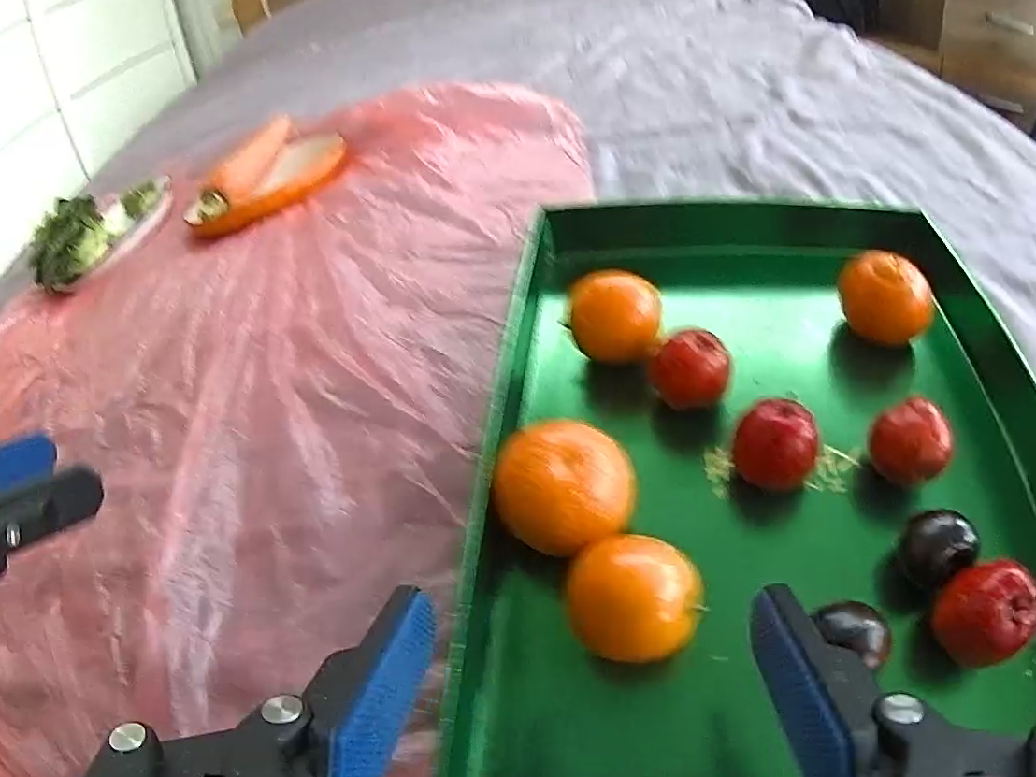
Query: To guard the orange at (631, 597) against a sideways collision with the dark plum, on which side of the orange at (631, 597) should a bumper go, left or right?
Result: right
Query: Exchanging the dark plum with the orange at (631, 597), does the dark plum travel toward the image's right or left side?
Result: left
